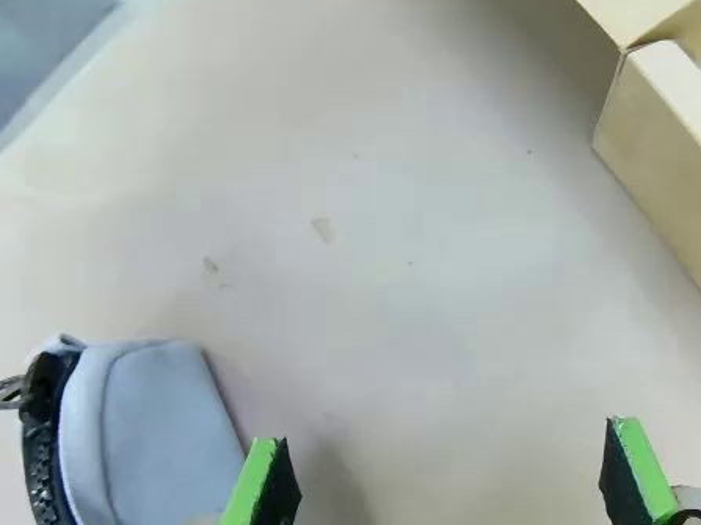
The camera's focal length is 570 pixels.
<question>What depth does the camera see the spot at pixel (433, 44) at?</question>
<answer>About 26.4 centimeters.</answer>
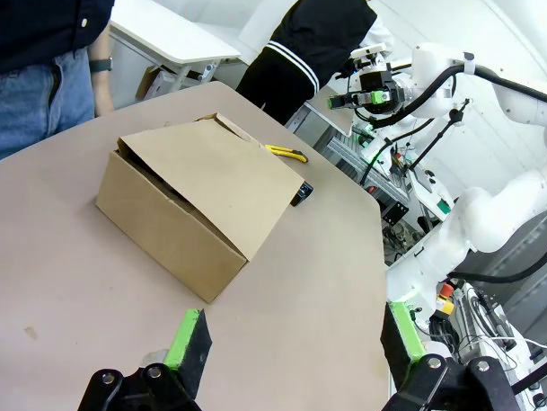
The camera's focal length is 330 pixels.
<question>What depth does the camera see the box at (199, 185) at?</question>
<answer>About 34.5 centimeters.</answer>
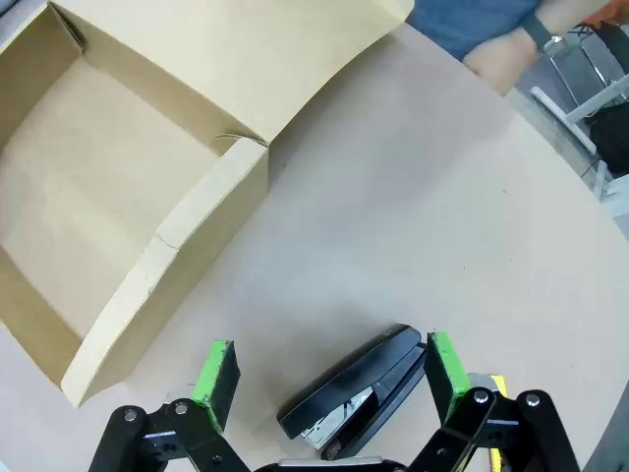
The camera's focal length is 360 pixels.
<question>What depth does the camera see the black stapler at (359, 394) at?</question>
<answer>About 23.3 centimeters.</answer>
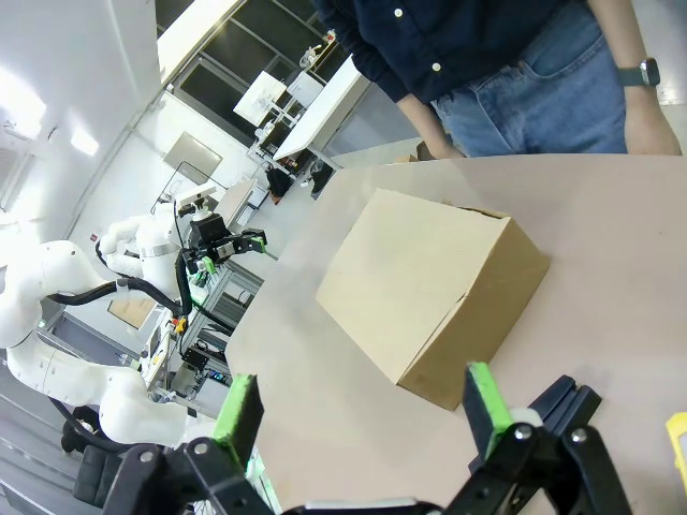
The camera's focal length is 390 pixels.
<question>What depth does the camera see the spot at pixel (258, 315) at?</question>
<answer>About 95.4 centimeters.</answer>
